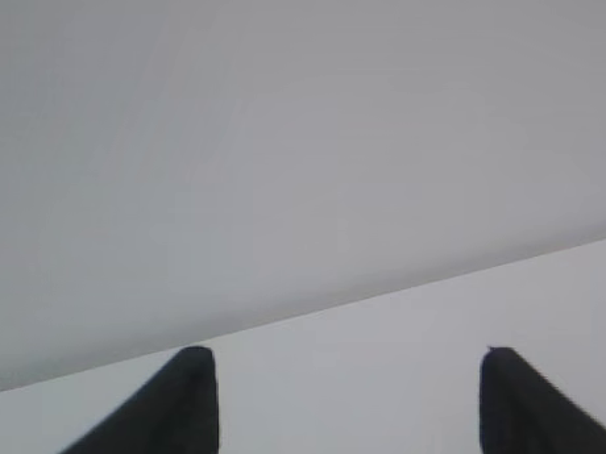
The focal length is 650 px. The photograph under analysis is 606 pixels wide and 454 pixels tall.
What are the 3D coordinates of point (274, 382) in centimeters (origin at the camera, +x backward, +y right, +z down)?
(-42.6, -1.8, 10.2)

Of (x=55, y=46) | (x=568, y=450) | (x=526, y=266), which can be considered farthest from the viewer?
(x=526, y=266)

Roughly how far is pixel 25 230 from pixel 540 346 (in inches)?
13.58

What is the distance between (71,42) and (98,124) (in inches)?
2.00

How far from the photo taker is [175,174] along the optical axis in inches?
17.25

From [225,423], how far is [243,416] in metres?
0.01

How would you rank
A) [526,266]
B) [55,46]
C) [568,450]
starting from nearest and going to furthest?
[568,450], [55,46], [526,266]

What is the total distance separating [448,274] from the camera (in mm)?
546

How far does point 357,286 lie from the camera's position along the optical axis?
20.71 inches

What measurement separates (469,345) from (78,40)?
0.31m

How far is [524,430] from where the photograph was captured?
90 mm

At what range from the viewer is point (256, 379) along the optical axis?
430mm

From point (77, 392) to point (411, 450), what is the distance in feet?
0.75

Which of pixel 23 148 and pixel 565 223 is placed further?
pixel 565 223

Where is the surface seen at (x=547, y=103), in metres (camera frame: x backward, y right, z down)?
(-0.483, 0.185, -0.094)

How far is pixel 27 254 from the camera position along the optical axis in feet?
1.45

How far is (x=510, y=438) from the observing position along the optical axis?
3.83 inches

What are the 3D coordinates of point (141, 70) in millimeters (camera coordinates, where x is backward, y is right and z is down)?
(-398, -97, -95)

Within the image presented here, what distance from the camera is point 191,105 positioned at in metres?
0.42

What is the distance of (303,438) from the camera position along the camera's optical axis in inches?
14.78

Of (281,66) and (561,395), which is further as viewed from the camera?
(281,66)

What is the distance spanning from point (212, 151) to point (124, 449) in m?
0.36
